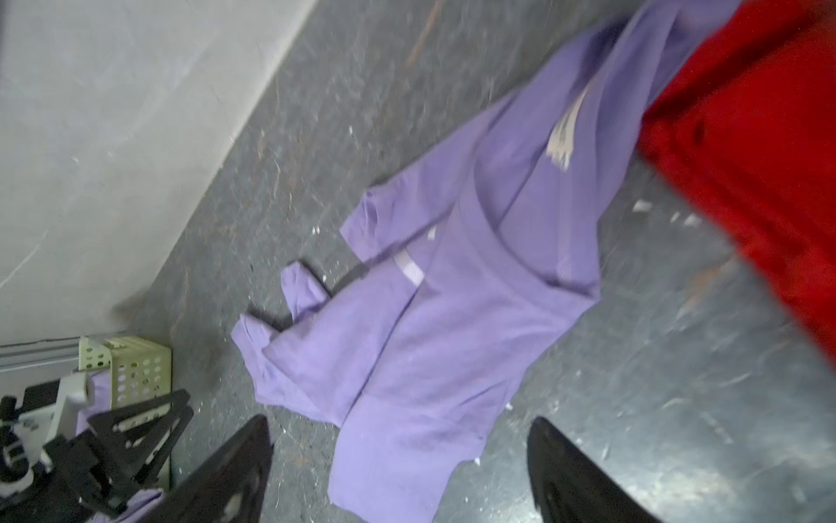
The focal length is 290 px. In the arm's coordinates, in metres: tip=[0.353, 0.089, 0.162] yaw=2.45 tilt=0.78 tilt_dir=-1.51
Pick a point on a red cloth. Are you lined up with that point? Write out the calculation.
Red cloth: at (738, 129)
Going straight down, the gripper lands at: (503, 350)
Error right in the picture ≈ 0.116 m
Error up in the picture ≈ 0.111 m
Picture right, in the arm's axes = (cos(yaw), sin(yaw)) = (cos(2.45), sin(2.45)) = (-0.770, 0.638)
Picture up, in the arm's axes = (-sin(yaw), cos(yaw)) = (-0.638, -0.770)
Move = error right × picture right + error up × picture up = 0.116 × (-0.770, 0.638) + 0.111 × (-0.638, -0.770) = (-0.160, -0.011) m
New position = tip + move = (0.353, 0.089) + (-0.160, -0.011) = (0.193, 0.078) m
Length of the move = √((-0.160)² + (-0.011)²) = 0.160 m
Lined up (within 0.02 m)? 0.160 ≥ 0.02, so no
